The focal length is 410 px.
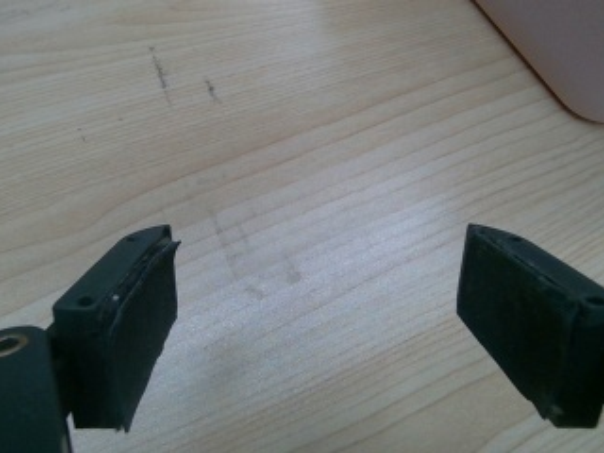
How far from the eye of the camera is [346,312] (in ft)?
0.521

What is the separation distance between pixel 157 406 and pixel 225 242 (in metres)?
0.065

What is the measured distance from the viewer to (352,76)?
0.681 feet

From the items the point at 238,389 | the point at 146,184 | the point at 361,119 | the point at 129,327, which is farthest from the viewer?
the point at 361,119

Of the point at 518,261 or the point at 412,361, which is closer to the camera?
the point at 518,261

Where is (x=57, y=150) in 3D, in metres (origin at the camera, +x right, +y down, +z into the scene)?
(-0.111, -0.035, 0.178)

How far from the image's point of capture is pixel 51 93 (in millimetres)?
191

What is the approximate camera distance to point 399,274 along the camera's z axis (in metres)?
0.166

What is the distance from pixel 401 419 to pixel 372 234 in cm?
7.0

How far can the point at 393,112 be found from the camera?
0.200 meters

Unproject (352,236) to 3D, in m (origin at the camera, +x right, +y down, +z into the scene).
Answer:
(0.020, 0.004, 0.172)

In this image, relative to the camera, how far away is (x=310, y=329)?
0.155 m

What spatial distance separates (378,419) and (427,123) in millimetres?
133

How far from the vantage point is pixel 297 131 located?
0.192 m

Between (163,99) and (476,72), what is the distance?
158 mm

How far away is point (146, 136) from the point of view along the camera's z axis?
18.4 cm

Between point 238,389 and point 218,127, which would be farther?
point 218,127
